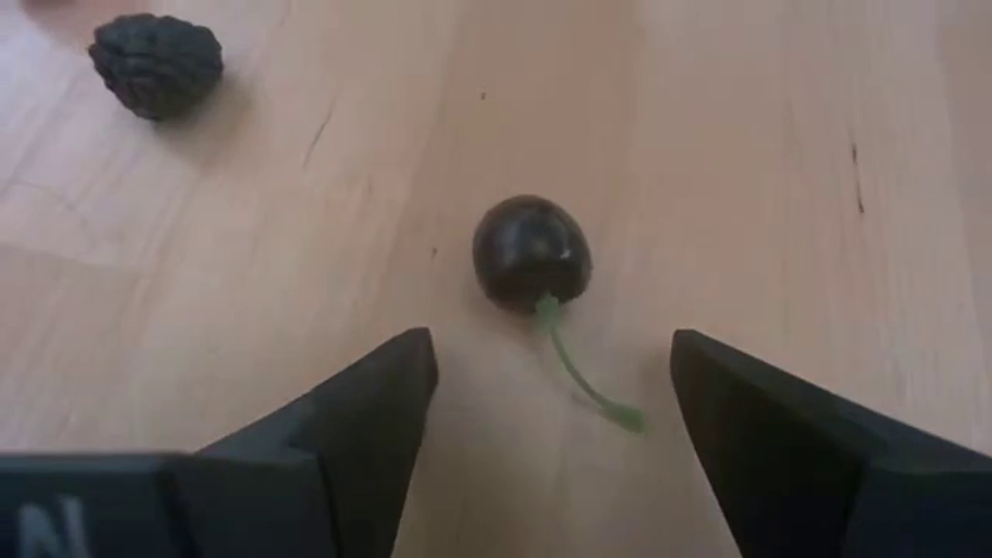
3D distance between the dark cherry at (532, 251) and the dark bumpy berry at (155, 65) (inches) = 3.8
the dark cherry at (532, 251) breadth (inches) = 0.9
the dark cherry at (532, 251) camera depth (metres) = 0.098
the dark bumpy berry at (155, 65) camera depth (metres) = 0.114
